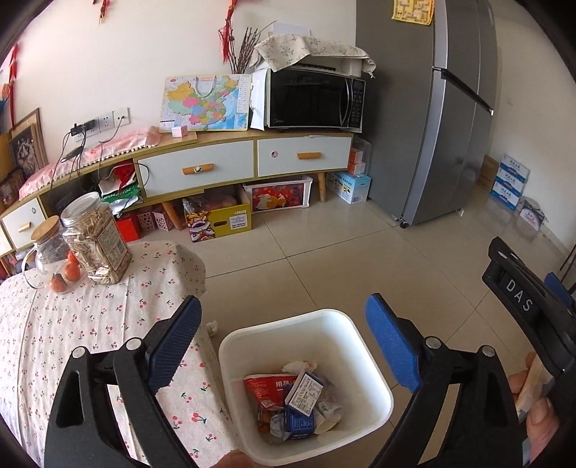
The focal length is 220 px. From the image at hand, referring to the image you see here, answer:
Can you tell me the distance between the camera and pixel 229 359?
31.3 cm

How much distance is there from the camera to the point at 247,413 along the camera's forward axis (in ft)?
1.12

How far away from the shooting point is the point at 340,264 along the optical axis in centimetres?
83.7

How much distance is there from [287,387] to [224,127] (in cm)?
98.8

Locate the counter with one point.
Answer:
[90, 342]

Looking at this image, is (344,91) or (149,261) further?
(344,91)

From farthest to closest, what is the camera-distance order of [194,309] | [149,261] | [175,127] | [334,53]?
1. [175,127]
2. [334,53]
3. [149,261]
4. [194,309]

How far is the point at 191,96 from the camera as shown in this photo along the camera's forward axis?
0.80 metres

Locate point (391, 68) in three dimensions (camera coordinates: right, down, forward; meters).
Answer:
(0.529, -0.833, 0.751)

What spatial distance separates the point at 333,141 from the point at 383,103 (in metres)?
0.36

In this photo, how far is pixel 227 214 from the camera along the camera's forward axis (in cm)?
89.4

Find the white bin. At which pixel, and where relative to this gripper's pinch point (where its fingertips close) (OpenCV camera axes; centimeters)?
[306, 389], offset (4.3, 24.6, 21.2)

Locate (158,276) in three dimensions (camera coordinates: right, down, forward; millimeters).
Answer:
(-220, 68, 344)

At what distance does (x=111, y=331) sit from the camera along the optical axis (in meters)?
0.24

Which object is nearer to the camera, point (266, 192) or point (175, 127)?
point (175, 127)

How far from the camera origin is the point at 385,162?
102.8cm

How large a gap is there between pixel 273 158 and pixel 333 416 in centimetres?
92.4

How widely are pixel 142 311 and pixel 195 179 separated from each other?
26.19 inches

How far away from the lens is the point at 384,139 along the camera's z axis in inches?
38.52
